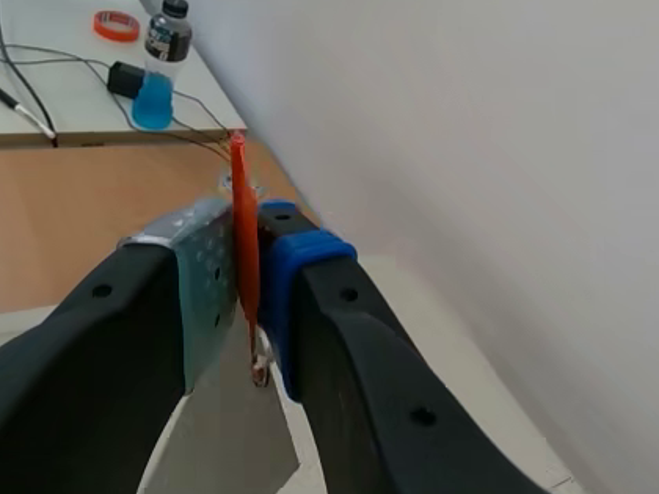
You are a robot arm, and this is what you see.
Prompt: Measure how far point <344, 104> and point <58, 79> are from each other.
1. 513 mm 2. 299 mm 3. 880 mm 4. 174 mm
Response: 1

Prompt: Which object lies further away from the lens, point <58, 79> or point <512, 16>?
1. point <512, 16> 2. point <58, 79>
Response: 2

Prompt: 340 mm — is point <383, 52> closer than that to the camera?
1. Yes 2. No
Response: 2

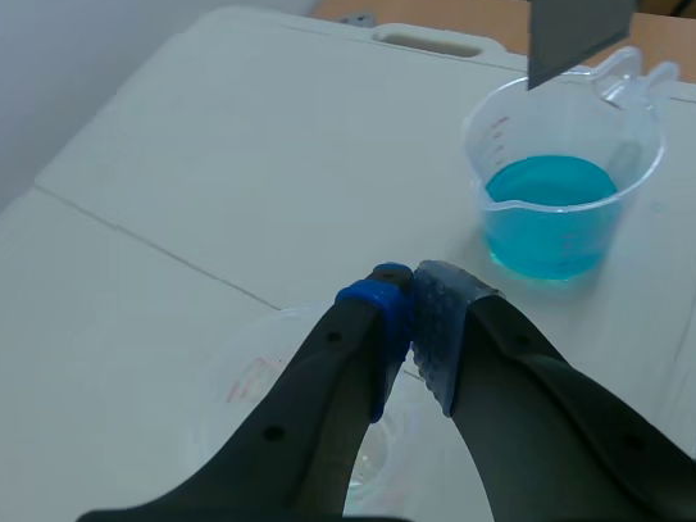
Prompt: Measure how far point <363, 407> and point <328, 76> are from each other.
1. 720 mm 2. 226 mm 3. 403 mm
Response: 3

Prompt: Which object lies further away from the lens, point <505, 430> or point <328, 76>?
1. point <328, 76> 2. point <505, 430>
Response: 1

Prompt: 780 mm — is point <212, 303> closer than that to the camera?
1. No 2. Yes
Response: 2

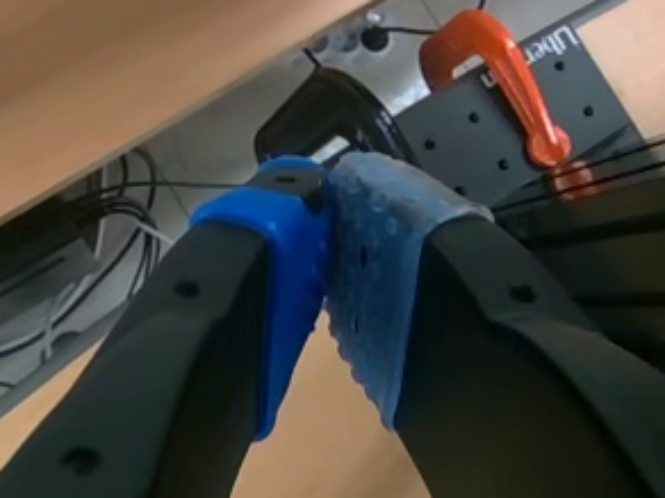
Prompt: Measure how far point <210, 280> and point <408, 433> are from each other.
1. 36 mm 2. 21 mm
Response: 1

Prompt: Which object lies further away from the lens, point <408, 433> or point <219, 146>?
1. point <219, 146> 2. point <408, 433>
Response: 1

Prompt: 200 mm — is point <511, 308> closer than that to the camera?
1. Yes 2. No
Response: 1

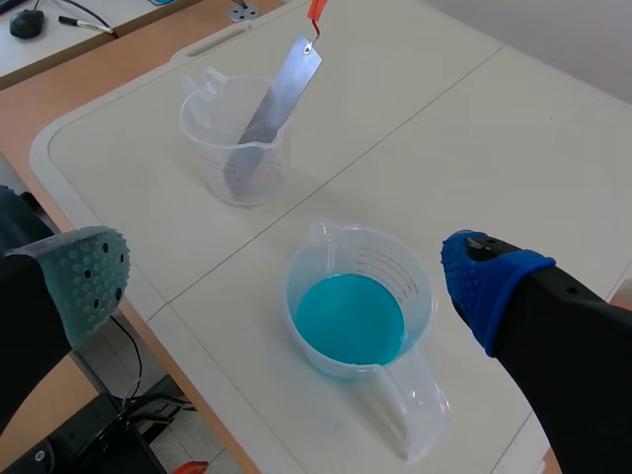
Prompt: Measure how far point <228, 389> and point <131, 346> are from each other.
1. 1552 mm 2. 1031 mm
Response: 2

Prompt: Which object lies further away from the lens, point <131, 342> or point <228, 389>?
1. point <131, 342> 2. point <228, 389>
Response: 1

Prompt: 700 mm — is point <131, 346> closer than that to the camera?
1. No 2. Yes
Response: 1

